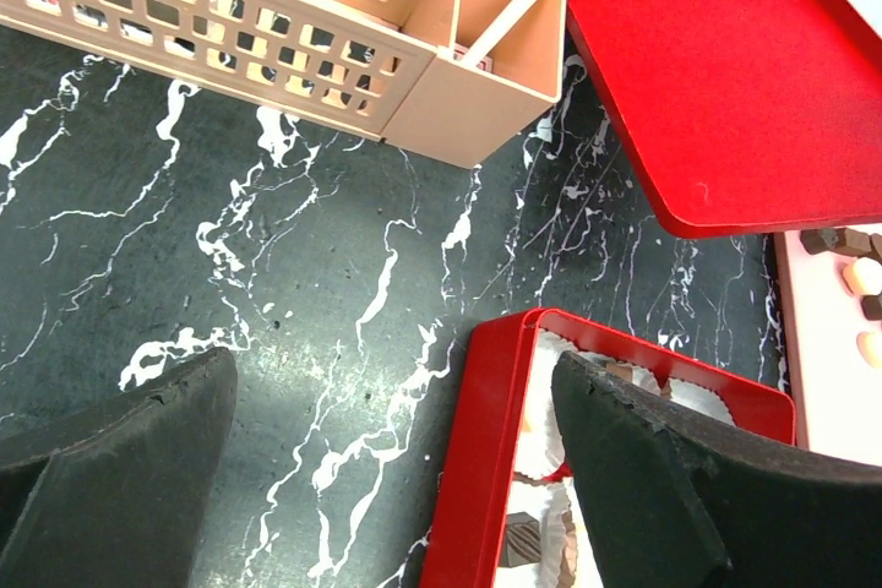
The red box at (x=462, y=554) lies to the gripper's right.
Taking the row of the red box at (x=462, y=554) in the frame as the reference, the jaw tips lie above it.
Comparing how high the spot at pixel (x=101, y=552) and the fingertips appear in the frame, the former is lower.
